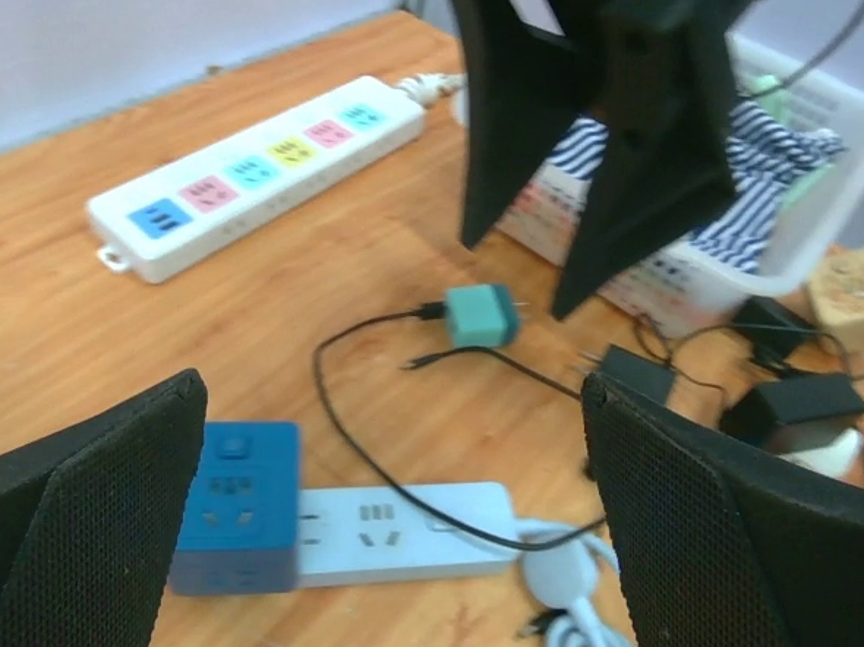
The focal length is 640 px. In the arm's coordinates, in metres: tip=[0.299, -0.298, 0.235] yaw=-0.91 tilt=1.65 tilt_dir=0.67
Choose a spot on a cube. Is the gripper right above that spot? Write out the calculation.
Cube: pixel (235, 508)
Where the gripper would land: below the image
Gap right in the image ~ -0.051 m
Gap up in the image ~ 0.030 m
Image right, in the arm's axes = (cos(yaw), sin(yaw)) = (cos(-0.91), sin(-0.91)) = (0.614, -0.790)
Image up, in the arm's axes = (-sin(yaw), cos(yaw)) = (0.790, 0.614)
Move = gap right * image right + gap up * image up = -0.051 * (0.614, -0.790) + 0.030 * (0.790, 0.614) = (-0.008, 0.059) m
Goal = tip + move = (0.299, -0.298) + (-0.008, 0.059) = (0.291, -0.239) m
Length of the move = sqrt((-0.008)**2 + 0.059**2) = 0.060 m
Lined up (within 0.02 m)? 0.060 >= 0.02, so no
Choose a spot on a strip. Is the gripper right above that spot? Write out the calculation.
Strip: pixel (406, 533)
Where the gripper would land: below the image
Gap right in the image ~ 0.027 m
Gap up in the image ~ 0.051 m
Image right, in the arm's axes = (cos(yaw), sin(yaw)) = (cos(-0.91), sin(-0.91)) = (0.614, -0.790)
Image up, in the arm's axes = (-sin(yaw), cos(yaw)) = (0.790, 0.614)
Move = gap right * image right + gap up * image up = 0.027 * (0.614, -0.790) + 0.051 * (0.790, 0.614) = (0.057, 0.010) m
Goal = tip + move = (0.299, -0.298) + (0.057, 0.010) = (0.356, -0.288) m
Length of the move = sqrt(0.057**2 + 0.010**2) = 0.058 m
Lined up (within 0.02 m)? 0.058 >= 0.02, so no
